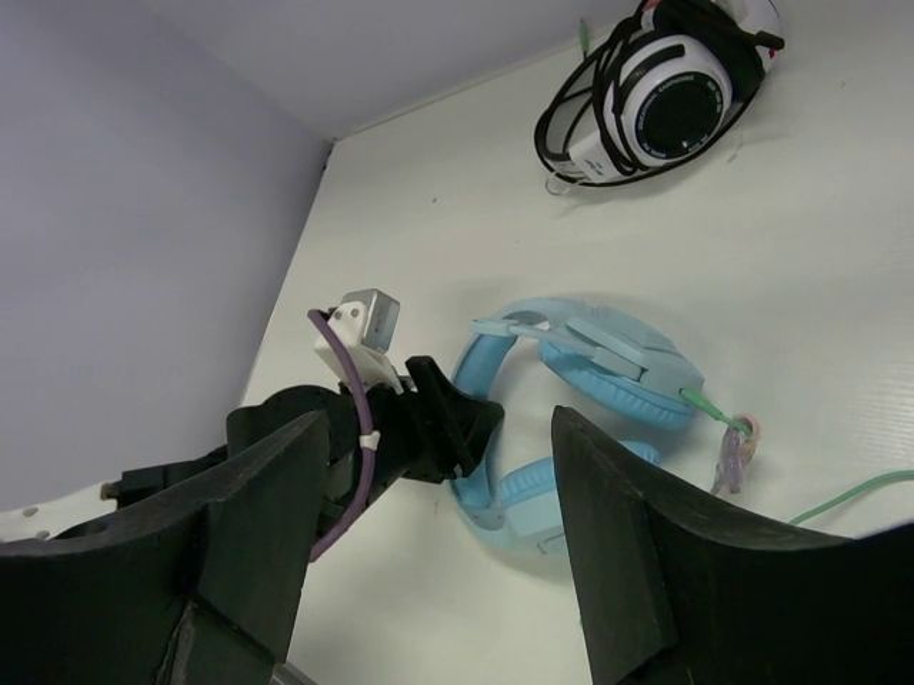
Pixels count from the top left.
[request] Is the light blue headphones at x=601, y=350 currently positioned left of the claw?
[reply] No.
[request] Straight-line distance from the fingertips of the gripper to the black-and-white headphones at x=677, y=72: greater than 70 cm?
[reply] No.
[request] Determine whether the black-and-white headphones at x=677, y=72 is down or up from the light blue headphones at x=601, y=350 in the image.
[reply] Up.
